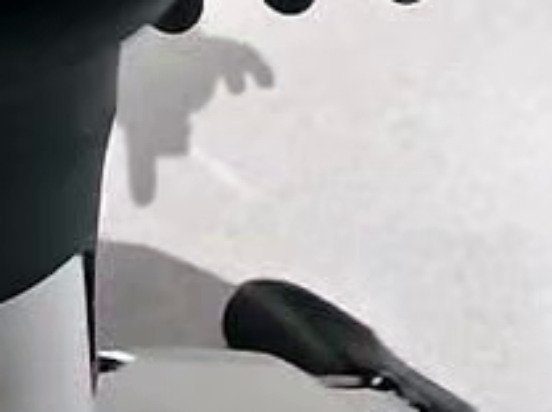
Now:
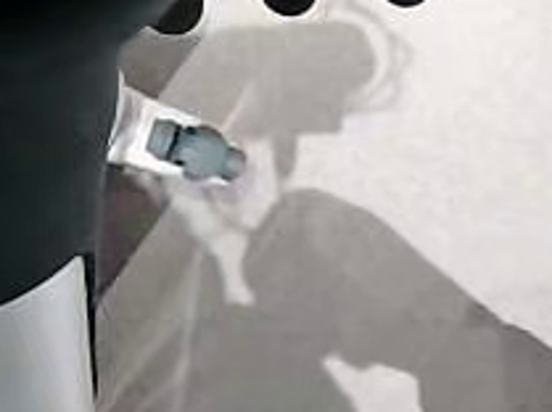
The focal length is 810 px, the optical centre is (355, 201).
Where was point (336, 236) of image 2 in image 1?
out of view
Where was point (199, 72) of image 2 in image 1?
out of view
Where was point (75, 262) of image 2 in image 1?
on the gripper
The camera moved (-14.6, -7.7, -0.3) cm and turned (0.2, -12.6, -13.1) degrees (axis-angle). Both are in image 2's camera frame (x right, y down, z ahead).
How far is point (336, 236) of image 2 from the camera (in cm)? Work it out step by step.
Same point in image 1: out of view, so can't triangulate
Depth by eye: about 72.3 cm
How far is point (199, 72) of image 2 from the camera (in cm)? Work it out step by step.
Same point in image 1: out of view, so can't triangulate
Depth by eye: about 79.6 cm
